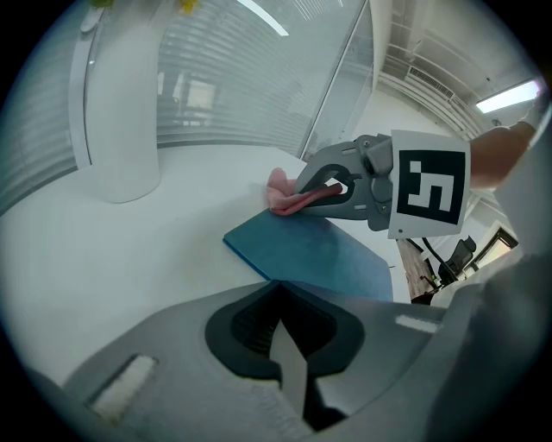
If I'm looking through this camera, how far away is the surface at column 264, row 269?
12.3 cm.
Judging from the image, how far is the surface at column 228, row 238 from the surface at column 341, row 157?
16.1 cm.
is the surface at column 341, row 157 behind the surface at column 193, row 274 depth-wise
Yes.
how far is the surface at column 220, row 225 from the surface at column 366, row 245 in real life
26.1 cm.
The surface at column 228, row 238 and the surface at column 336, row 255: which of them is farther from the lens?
The surface at column 336, row 255.
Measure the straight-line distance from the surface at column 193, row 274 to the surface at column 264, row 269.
6.7 cm.
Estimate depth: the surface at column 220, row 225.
15.4 cm.
